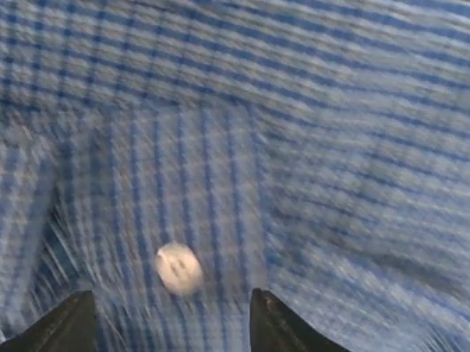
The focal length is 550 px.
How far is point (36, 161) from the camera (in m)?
0.173
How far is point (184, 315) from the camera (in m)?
0.203
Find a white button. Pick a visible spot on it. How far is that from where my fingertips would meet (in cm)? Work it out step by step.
Where the fingertips would meet: at (170, 303), depth ≈ 14.9 cm
White button: at (176, 266), depth ≈ 19.2 cm
Forward = object depth - fingertip depth = 19.2 - 14.9 = 4.3 cm
Right of the fingertips ≈ 0.1 cm
Down from the fingertips ≈ -0.7 cm
Straight-line distance = √(forward² + right² + down²) = √(4.3² + 0.1² + (-0.7)²) = 4.4 cm
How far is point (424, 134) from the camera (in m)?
0.190
